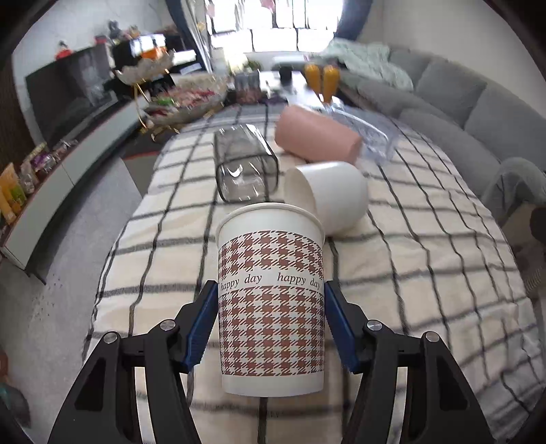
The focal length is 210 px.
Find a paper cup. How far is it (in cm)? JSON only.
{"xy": [271, 301], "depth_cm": 8.7}
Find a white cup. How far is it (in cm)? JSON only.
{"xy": [328, 194], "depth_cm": 15.6}
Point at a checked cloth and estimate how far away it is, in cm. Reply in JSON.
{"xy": [427, 273], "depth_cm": 16.7}
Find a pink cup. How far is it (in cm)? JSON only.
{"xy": [317, 138], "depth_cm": 23.9}
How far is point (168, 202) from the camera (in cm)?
24.2
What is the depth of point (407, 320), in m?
0.14
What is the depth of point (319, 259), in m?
0.11
